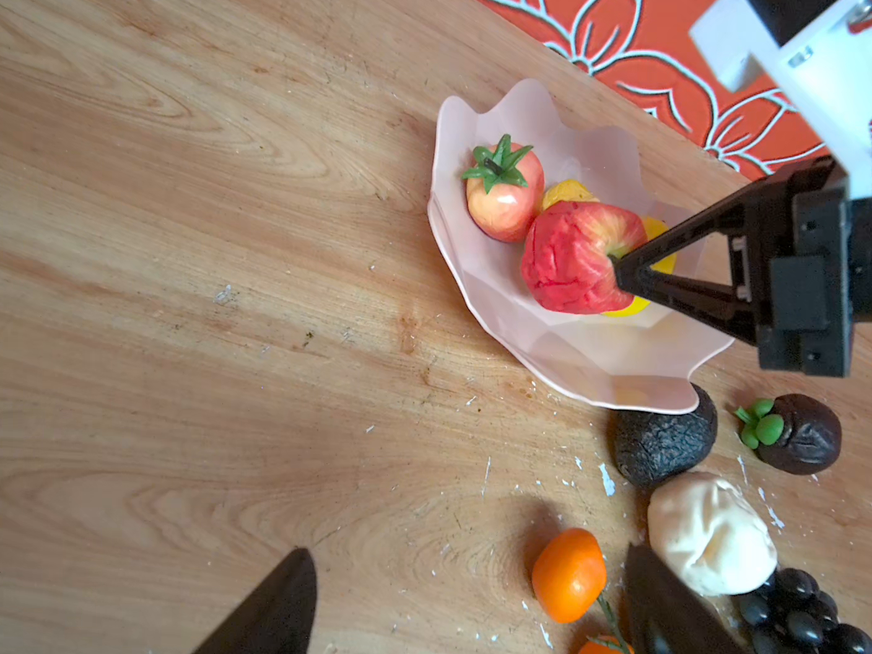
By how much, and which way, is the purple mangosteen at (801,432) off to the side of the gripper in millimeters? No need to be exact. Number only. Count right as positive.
263
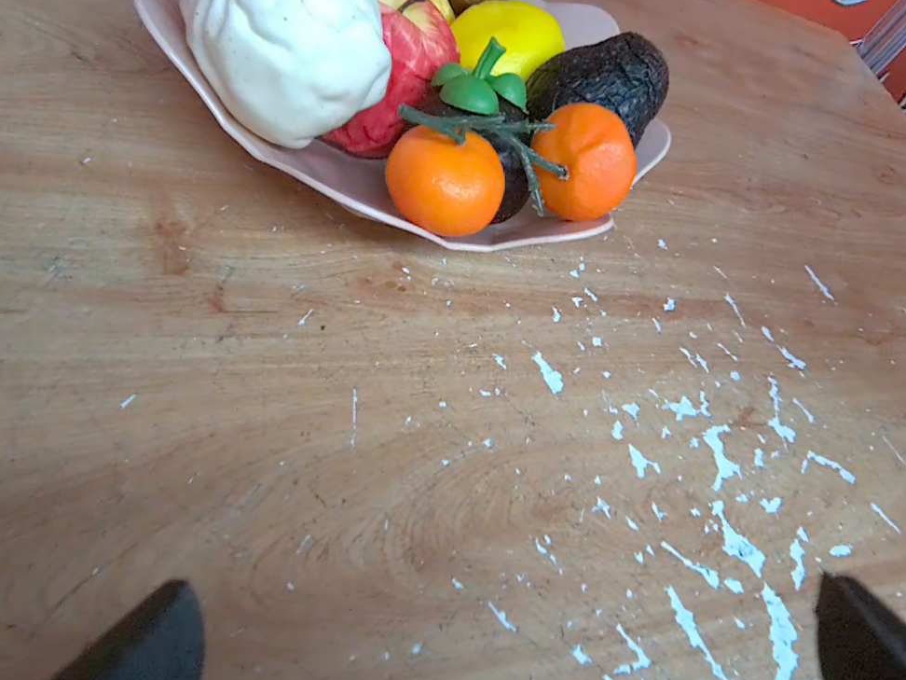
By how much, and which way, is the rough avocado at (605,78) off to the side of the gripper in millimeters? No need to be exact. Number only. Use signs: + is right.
46
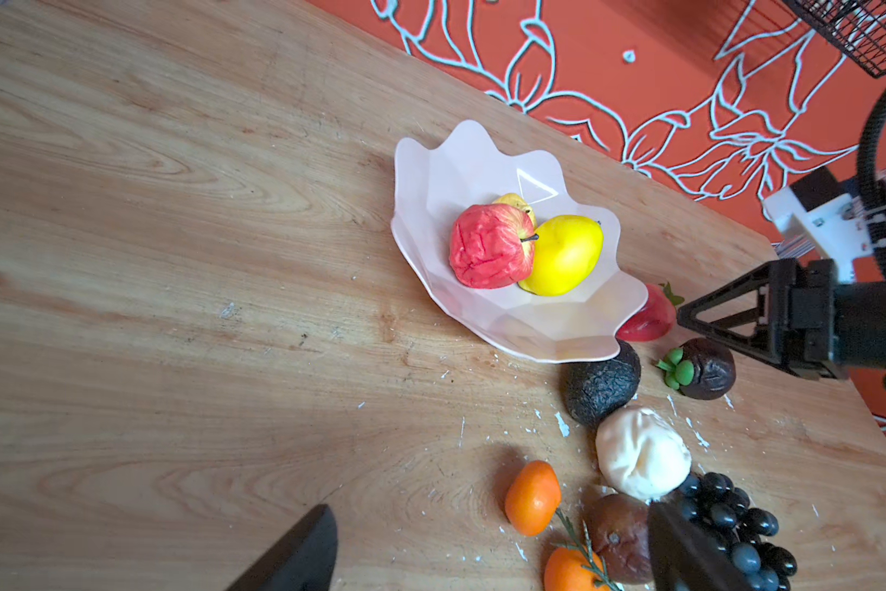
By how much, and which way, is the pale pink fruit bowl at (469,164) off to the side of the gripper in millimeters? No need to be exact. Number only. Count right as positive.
-18
